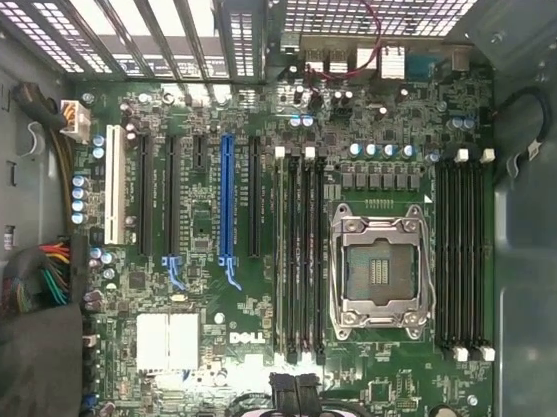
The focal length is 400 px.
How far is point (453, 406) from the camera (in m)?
0.302
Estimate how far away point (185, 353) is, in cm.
28.6
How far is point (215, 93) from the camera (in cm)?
29.9
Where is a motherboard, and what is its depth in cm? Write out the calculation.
Position in the image: (263, 223)
Opposite edges: (91, 255), (492, 254)
Size in the image = √((492 − 91)² + (255 − 254)²) = 401 px
Real size ≈ 30.4 cm
Distance from the camera = focal length × real size ÷ size in the image = 400 × 30.4 ÷ 401 = 30.3 cm
